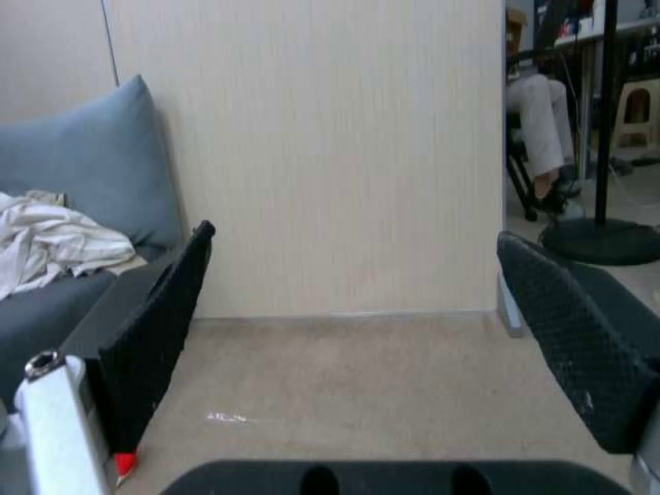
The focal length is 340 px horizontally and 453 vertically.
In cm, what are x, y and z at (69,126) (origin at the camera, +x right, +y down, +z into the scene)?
(-84.8, -29.2, 108.6)

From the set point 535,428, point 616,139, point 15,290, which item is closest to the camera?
point 535,428

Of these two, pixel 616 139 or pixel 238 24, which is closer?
pixel 238 24

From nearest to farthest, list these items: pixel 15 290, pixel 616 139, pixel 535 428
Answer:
pixel 535 428 → pixel 15 290 → pixel 616 139

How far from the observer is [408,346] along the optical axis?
38.31 inches

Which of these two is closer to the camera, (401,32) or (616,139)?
(401,32)

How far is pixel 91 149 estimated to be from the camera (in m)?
1.077

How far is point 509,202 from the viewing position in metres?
2.000

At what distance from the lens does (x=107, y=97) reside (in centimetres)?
106.7

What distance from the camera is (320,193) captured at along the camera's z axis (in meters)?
1.098

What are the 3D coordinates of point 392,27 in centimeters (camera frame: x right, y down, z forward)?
(17.7, -46.4, 95.2)

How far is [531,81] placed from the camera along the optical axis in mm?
1493

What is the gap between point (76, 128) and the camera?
1.079 meters

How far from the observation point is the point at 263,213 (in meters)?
1.155

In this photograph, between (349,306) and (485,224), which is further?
(349,306)

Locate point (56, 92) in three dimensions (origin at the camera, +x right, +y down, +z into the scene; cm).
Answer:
(-101.1, -42.5, 123.3)

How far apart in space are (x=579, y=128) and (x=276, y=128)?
224.2 cm

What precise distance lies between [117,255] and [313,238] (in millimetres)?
603

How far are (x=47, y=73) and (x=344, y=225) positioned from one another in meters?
1.167

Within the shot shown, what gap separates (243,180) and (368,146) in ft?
1.417

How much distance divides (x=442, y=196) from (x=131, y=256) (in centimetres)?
96.9

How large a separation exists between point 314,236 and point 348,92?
0.361 m

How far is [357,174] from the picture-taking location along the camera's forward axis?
3.475 ft
